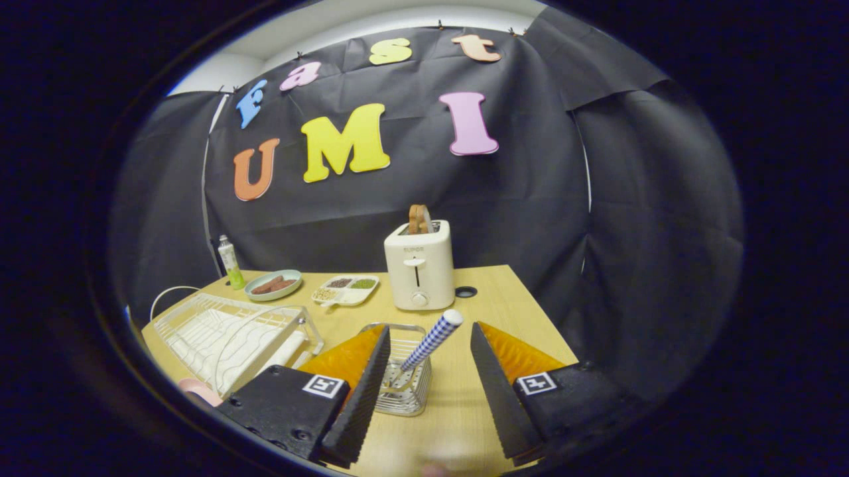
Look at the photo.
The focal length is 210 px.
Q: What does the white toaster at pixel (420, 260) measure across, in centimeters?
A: 11.9 centimeters
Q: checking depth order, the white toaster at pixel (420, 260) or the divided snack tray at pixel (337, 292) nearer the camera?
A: the white toaster
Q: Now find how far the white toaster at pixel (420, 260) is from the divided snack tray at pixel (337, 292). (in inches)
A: 10.7 inches
